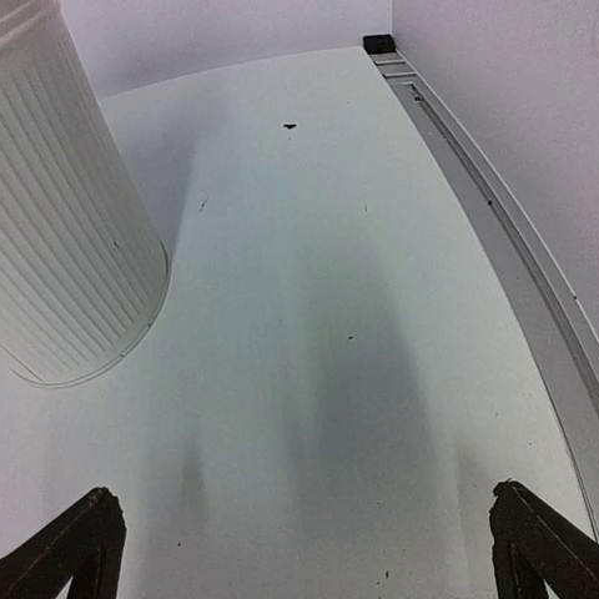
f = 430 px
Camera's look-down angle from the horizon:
54 degrees
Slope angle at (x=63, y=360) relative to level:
88 degrees
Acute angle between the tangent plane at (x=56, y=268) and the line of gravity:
1 degree
